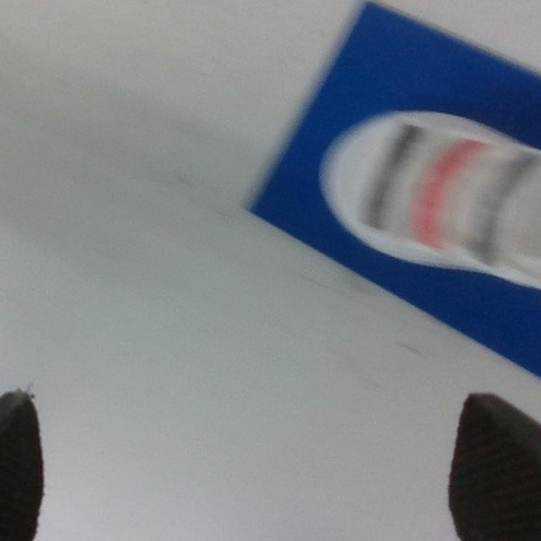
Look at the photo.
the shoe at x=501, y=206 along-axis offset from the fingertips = 5 inches
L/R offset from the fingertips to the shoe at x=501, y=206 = right: 4 inches
